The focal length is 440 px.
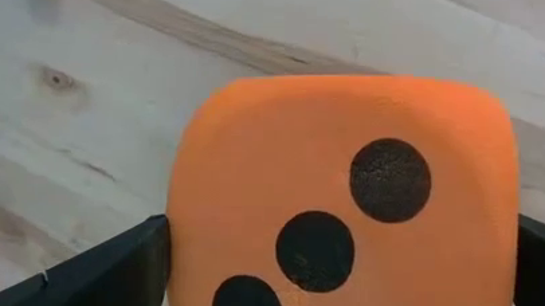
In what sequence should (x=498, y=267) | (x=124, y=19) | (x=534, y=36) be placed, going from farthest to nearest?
(x=124, y=19) > (x=534, y=36) > (x=498, y=267)

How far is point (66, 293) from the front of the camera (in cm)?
7.0

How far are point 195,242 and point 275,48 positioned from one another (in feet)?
0.323

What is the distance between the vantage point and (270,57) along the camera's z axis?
6.96 inches

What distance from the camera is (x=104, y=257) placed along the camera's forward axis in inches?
3.27

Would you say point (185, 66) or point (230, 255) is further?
point (185, 66)

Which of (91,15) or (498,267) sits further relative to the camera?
(91,15)

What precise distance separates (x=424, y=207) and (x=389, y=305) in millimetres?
23

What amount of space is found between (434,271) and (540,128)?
0.108 metres

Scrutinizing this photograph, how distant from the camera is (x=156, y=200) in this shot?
187mm

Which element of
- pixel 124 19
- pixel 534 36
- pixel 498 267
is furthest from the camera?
pixel 124 19

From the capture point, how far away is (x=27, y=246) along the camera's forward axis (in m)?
0.196

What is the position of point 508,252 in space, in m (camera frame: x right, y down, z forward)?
(0.049, 0.021, 0.086)

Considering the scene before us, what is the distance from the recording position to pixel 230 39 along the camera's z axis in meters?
0.179

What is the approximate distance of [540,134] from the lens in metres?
0.162

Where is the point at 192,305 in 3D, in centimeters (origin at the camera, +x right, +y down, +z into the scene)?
(-1.9, 3.6, 10.3)

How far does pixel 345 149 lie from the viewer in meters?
0.093

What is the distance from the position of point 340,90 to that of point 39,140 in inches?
5.92

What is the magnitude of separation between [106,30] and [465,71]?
0.477 ft

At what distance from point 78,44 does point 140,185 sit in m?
0.064

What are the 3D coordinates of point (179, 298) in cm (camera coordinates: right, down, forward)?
(-2.2, 3.5, 10.5)

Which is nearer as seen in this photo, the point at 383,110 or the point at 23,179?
the point at 383,110

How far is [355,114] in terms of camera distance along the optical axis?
0.093 metres
